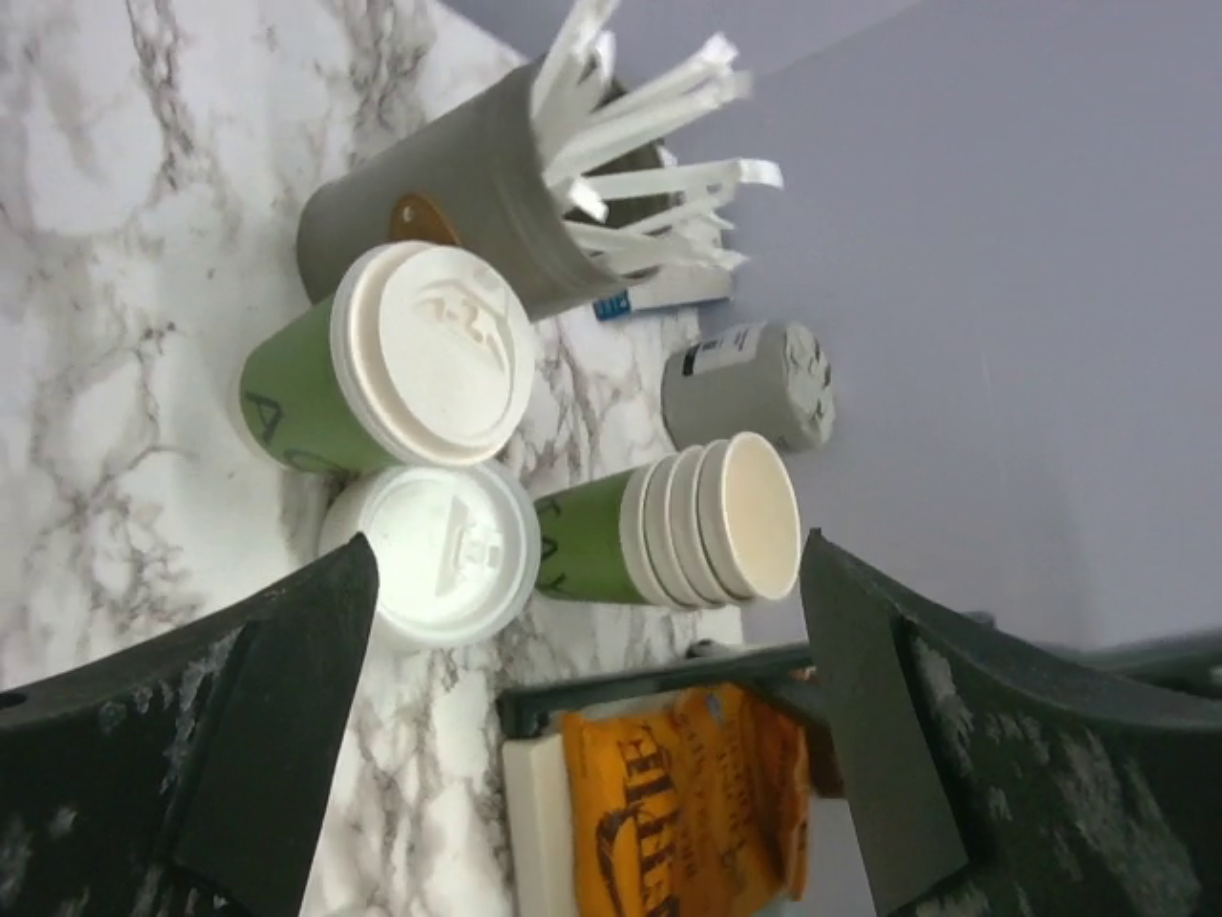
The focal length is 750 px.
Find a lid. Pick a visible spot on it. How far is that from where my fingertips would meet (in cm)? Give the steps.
Where the fingertips would meet: at (585, 562), depth ≈ 14.9 cm
Lid: at (455, 339), depth ≈ 28.4 cm
Ahead = object depth − fingertip depth = 28.4 − 14.9 = 13.5 cm
Right of the fingertips ≈ -5.5 cm
Down from the fingertips ≈ -6.6 cm
Straight-line distance = √(ahead² + right² + down²) = √(13.5² + (-5.5)² + (-6.6)²) = 16.0 cm
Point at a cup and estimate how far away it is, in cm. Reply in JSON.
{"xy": [409, 367], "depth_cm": 26.6}
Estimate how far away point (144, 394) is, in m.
0.30
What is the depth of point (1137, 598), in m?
0.54
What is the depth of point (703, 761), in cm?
48.2
